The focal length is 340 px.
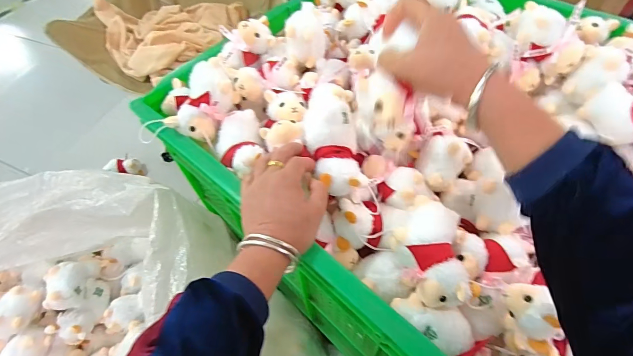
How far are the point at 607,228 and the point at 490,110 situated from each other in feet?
0.392

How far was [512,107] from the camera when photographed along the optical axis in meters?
0.279

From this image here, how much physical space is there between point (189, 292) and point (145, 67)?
68.7 centimetres

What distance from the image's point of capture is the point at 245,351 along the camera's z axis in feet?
0.885

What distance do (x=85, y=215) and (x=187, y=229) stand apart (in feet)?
0.772

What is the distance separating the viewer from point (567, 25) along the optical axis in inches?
19.84

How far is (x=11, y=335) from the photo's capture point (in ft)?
1.973

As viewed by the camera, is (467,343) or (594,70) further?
(594,70)

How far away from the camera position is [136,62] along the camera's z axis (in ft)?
2.602

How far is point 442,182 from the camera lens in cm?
48.3

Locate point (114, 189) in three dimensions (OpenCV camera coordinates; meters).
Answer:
(-0.370, 0.021, 0.625)

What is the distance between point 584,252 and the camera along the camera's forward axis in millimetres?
251

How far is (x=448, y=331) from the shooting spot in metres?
0.358

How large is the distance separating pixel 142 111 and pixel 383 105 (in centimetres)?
39.4

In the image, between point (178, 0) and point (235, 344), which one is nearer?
point (235, 344)

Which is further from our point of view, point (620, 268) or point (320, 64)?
point (320, 64)

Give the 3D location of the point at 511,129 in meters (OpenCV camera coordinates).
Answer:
(0.162, -0.040, 0.285)

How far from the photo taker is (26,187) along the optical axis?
805 millimetres

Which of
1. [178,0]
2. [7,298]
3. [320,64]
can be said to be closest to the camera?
[320,64]

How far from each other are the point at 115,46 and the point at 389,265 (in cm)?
86.8

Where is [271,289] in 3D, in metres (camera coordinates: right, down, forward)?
(-0.042, 0.106, 0.325)

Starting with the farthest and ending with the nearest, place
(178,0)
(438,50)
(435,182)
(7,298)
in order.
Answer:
(178,0), (7,298), (435,182), (438,50)

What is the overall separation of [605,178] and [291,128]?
0.332 m
